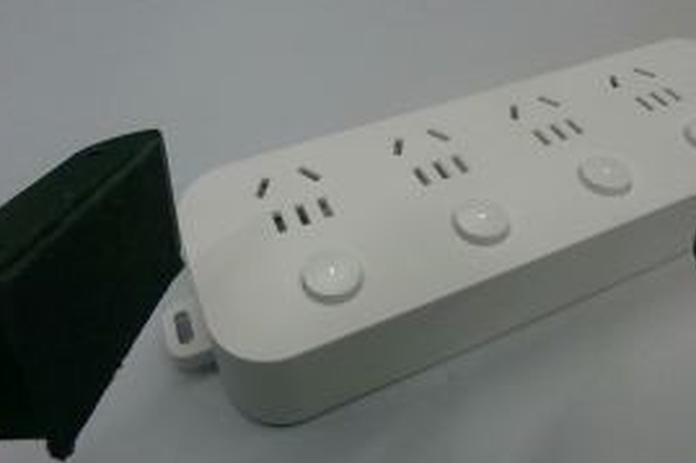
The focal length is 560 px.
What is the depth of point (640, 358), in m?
0.153
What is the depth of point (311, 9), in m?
0.301
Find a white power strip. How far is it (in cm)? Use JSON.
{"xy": [386, 241], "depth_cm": 14.4}
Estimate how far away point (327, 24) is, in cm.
28.8
